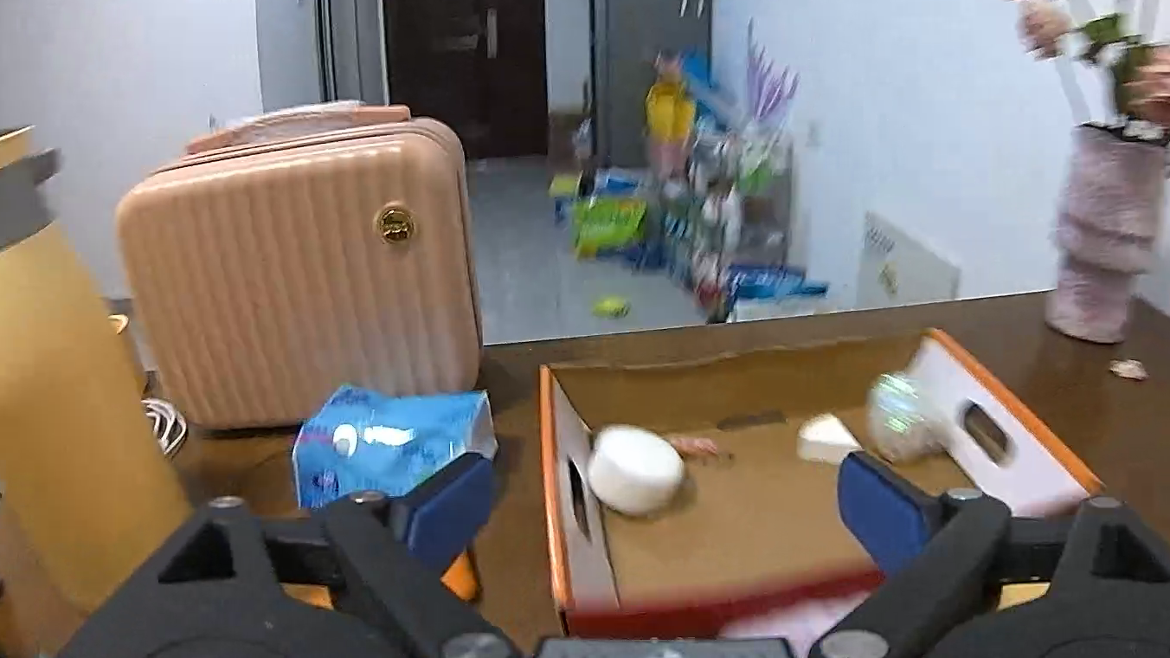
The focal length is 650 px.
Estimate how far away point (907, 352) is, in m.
0.53
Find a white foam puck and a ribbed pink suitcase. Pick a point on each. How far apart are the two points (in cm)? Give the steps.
White foam puck: pixel (634, 469), depth ≈ 41.6 cm
Ribbed pink suitcase: pixel (292, 267), depth ≈ 42.6 cm
Gap in the image plane ≈ 29.2 cm
Depth gap = 42.6 - 41.6 = 1.0 cm
Straight-line distance = √(gap in the image plane² + depth gap²) = √(29.2² + 1.0²) = 29.2 cm
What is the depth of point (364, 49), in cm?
366.8
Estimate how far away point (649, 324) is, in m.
2.32
